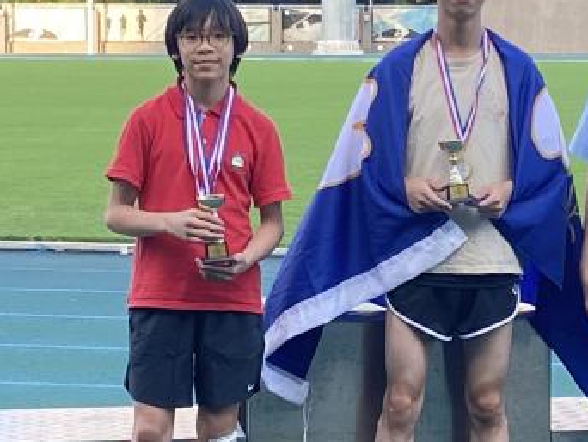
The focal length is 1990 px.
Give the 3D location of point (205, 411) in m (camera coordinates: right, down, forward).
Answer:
(-0.22, 0.48, 5.06)

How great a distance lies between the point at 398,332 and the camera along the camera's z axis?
513cm

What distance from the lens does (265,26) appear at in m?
73.1

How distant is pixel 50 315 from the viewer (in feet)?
34.9

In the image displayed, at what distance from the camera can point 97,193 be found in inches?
706

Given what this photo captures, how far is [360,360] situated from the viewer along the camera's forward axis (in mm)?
5338

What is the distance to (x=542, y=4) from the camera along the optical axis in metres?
74.1

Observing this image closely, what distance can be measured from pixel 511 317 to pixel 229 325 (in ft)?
2.40

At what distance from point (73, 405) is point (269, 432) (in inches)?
120

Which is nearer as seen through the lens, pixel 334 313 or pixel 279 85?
pixel 334 313

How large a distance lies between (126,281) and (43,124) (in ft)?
54.5

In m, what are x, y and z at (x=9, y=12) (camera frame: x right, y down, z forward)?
(-10.64, -7.80, 75.38)

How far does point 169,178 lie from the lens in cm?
503

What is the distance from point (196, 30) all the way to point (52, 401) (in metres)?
3.59

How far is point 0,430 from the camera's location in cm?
549

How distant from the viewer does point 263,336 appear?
5175 mm

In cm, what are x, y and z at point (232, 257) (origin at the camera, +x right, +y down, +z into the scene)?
(-15, 9, 489)

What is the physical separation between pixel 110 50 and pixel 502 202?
70992 millimetres

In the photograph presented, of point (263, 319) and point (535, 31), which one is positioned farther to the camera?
point (535, 31)

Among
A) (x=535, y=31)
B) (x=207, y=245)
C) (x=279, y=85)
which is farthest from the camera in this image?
(x=535, y=31)

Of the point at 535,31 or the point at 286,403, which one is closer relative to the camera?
the point at 286,403

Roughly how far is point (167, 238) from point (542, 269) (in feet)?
3.23

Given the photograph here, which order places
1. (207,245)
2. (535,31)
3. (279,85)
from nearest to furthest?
1. (207,245)
2. (279,85)
3. (535,31)
